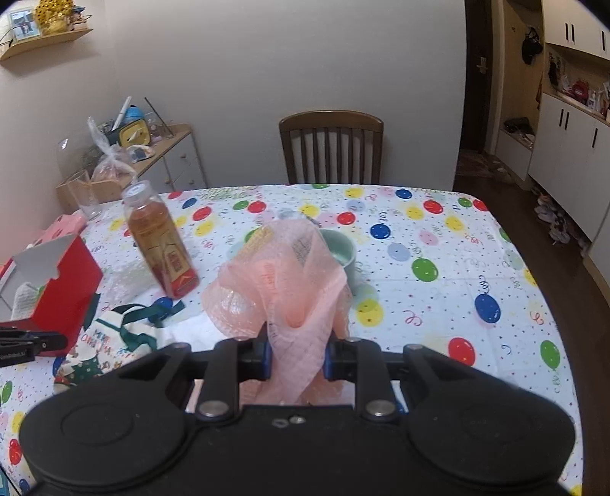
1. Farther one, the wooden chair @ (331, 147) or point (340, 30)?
the wooden chair @ (331, 147)
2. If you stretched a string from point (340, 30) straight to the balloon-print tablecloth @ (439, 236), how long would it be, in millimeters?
988 mm
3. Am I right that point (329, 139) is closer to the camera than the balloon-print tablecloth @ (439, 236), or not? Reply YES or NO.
NO
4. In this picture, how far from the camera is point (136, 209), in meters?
0.335 m
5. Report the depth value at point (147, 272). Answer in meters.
0.454 m
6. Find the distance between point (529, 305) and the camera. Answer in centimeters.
33.9 cm
